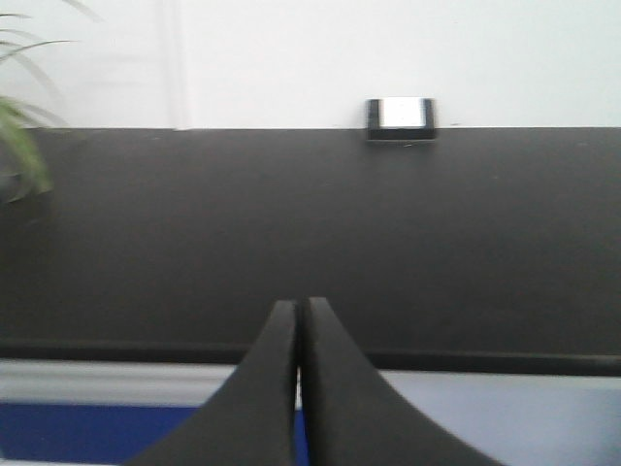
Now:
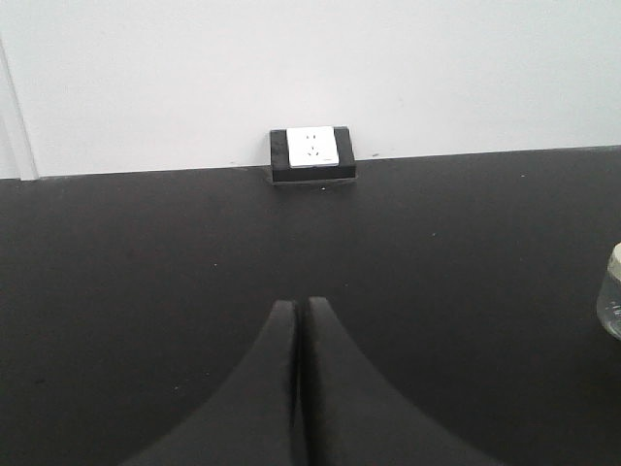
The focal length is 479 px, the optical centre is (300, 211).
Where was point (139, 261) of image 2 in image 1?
[268, 181]
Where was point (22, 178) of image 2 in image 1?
[177, 128]
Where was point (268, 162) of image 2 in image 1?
[365, 125]
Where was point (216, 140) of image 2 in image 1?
[324, 105]
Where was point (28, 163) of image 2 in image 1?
[182, 116]
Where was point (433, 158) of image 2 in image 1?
[508, 129]
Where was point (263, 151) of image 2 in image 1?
[361, 116]
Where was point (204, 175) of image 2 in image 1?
[312, 133]
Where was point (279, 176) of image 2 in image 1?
[373, 135]
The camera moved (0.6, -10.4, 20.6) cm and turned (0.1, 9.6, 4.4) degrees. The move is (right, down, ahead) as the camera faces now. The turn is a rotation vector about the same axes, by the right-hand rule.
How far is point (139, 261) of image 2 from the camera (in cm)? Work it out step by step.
Same point in image 1: (268, 181)
Lens distortion: small
Without the rotation = (268, 181) rotated by (-0.1, -9.6, -4.4) degrees = (184, 187)
Disparity in y = 187 - 261 = -74 px
Pixels from centre = 187 - 211 = -24 px
Depth = (focal length * move down - pixels from centre * move ahead) / disparity = (479 * (-10.4) - (-24) * 20.6) / (-74) = (-4981.6 - (-494.4)) / (-74) = -4487.2 / (-74) = 60.6 cm
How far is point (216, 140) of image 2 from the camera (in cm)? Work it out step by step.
Same point in image 1: (324, 105)
Lens distortion: small
Without the rotation = (324, 105) rotated by (-0.1, -9.6, -4.4) degrees = (235, 107)
Disparity in y = 107 - 140 = -33 px
Pixels from centre = 107 - 211 = -104 px
Depth = (focal length * move down - pixels from centre * move ahead) / disparity = (479 * (-10.4) - (-104) * 20.6) / (-33) = (-4981.6 - (-2142.4)) / (-33) = -2839.2 / (-33) = 86.0 cm
